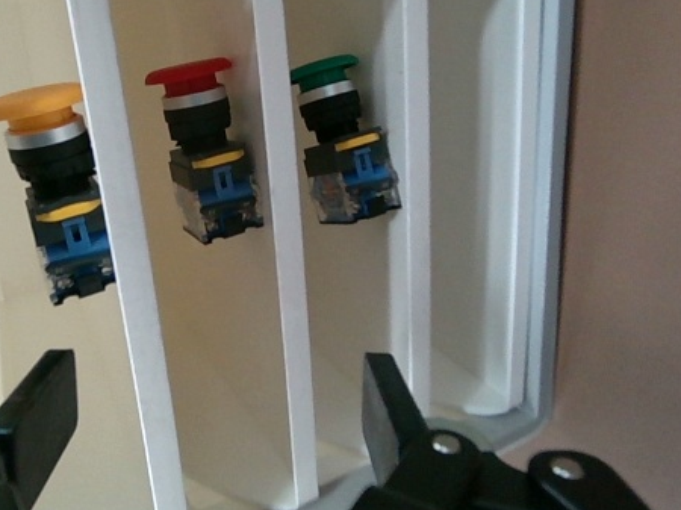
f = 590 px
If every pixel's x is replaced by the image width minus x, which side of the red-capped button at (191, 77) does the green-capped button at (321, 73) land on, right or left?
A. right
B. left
B
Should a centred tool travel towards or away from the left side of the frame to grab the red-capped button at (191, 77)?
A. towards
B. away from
A
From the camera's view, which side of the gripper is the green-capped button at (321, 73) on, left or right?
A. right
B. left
A
